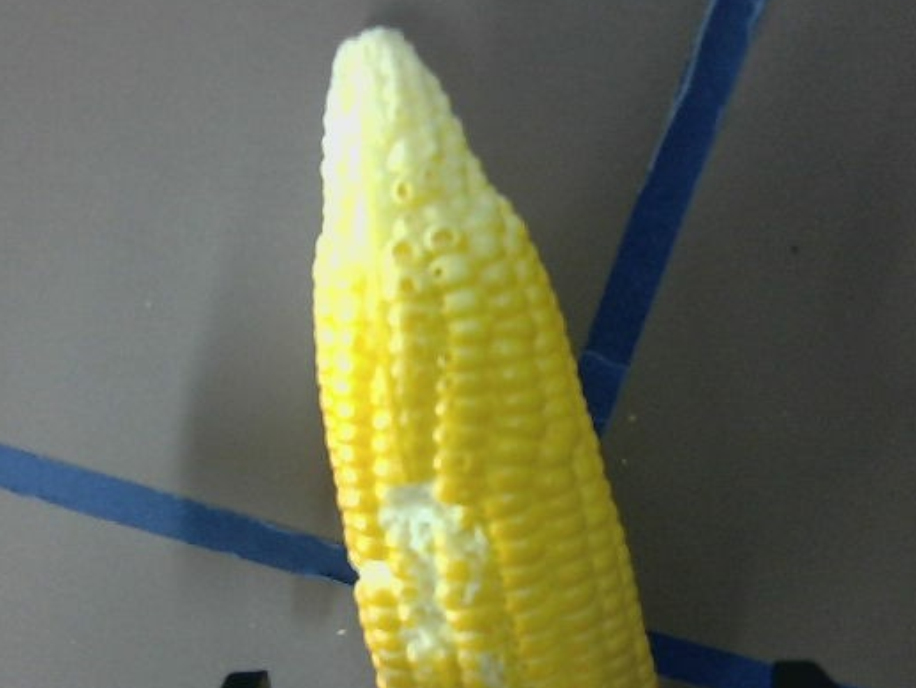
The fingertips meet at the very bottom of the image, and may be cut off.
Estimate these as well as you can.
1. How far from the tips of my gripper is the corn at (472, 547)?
Approx. 1.8 in
